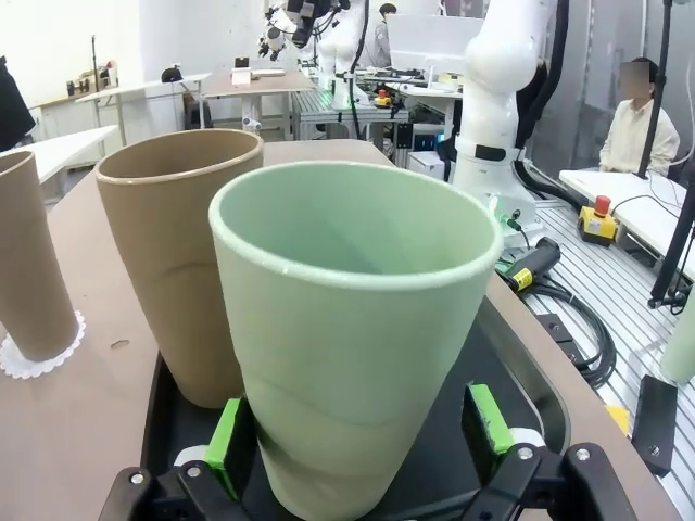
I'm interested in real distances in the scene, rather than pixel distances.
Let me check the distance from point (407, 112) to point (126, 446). 2.242 m
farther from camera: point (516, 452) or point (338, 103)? point (338, 103)
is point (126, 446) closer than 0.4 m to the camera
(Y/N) Y
